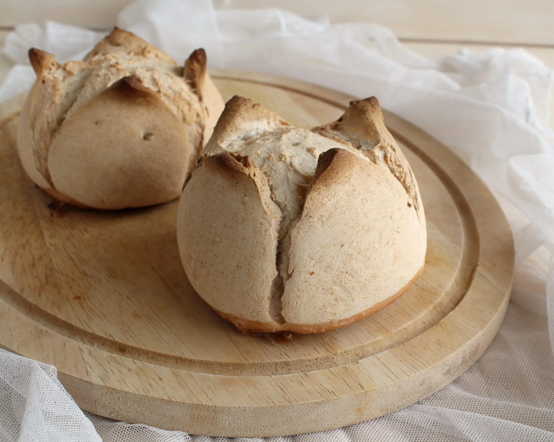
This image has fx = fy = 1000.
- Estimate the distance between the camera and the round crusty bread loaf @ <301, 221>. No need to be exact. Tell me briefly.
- 19 in from the camera.
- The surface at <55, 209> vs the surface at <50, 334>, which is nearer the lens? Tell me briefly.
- The surface at <50, 334>.
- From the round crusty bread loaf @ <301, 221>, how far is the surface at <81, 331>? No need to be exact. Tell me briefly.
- About 5 in.
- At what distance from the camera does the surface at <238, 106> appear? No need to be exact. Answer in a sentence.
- The surface at <238, 106> sits about 21 in away.
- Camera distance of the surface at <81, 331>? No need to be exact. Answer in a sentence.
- It's roughly 20 in from the lens.
